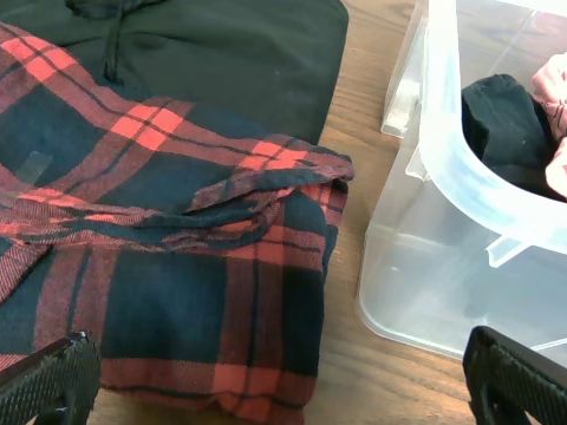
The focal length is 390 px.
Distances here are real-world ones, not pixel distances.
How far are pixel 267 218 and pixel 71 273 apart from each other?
9.4 centimetres

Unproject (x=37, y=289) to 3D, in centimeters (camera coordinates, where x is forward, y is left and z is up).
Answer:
(16.2, 10.7, -3.4)

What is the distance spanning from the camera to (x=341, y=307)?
0.729ft

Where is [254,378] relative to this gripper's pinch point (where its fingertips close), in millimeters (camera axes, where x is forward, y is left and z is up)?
(72, 9, -39)

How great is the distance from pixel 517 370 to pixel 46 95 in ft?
0.81

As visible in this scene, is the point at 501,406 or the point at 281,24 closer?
the point at 501,406

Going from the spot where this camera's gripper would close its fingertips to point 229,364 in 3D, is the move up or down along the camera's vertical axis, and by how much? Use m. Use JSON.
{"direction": "down", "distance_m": 0.032}

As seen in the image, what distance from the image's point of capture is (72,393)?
0.271 ft

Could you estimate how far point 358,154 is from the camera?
29.8 centimetres

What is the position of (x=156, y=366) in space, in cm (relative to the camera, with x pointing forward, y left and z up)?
(16.2, 5.5, -6.6)

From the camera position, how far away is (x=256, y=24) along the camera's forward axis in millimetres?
276

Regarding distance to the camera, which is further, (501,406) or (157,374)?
(157,374)

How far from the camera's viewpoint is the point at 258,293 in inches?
7.00

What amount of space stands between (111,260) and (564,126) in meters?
0.28

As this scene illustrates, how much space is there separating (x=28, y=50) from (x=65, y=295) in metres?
0.15

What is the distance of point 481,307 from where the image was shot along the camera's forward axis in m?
0.17

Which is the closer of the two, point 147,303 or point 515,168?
point 147,303

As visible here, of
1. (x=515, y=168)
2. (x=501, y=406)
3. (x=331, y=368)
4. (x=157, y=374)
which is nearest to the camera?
(x=501, y=406)

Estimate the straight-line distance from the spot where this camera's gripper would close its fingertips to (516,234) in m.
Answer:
0.07

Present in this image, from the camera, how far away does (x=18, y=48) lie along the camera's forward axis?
0.708 ft

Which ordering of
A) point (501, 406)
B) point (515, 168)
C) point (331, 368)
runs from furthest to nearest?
point (515, 168) > point (331, 368) > point (501, 406)

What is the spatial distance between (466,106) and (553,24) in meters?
0.11

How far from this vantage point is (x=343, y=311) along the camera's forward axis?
0.724 ft

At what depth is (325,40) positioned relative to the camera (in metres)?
0.30

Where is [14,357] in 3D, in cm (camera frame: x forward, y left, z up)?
(15.8, 11.4, -6.1)

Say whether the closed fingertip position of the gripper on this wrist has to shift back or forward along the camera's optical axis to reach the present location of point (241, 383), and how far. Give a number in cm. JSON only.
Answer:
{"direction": "forward", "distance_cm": 7.1}

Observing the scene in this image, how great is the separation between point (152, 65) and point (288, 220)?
0.14m
